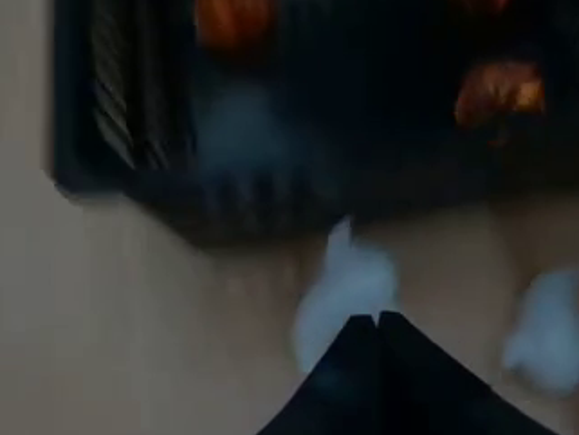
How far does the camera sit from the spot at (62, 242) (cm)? That's 15.2 cm.
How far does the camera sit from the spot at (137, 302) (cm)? That's 14.3 cm.
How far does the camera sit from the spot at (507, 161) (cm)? That's 12.3 cm.
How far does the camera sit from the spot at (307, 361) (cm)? That's 13.4 cm.
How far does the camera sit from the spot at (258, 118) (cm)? That's 17.0 cm.
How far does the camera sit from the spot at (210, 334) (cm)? That's 13.8 cm.
